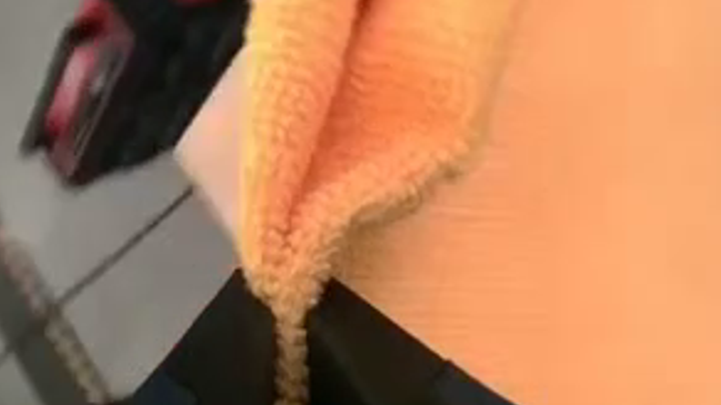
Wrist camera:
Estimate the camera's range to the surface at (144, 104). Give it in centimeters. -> The surface at (144, 104) sits about 134.8 cm away.
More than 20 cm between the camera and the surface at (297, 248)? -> No
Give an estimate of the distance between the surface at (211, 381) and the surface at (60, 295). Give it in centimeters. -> Around 254.9 cm.
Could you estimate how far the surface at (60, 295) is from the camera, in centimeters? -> Approximately 242.7 cm.
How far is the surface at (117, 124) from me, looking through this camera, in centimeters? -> 135.3 cm from the camera.
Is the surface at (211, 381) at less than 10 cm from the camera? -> Yes
